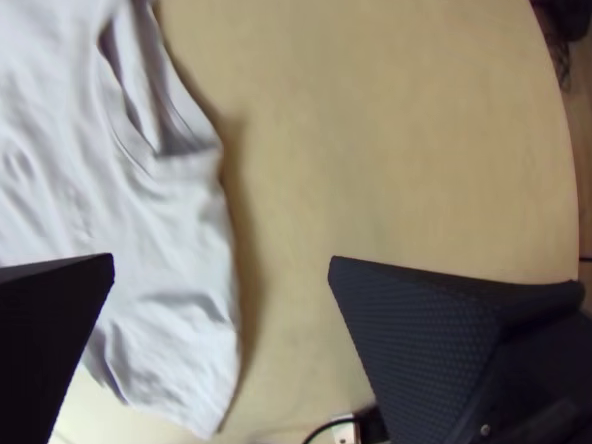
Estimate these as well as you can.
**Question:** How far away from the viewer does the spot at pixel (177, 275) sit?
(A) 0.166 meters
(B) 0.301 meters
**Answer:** B

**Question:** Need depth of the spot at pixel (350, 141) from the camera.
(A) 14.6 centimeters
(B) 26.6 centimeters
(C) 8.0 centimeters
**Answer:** B

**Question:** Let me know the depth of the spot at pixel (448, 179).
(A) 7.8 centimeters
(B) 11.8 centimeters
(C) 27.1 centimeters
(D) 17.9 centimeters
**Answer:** C

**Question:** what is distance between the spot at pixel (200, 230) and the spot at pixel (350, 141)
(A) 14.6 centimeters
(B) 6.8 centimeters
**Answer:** A

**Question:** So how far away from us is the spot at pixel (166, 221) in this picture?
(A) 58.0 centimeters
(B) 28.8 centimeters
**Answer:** B

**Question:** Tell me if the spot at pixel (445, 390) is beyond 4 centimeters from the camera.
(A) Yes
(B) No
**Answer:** A

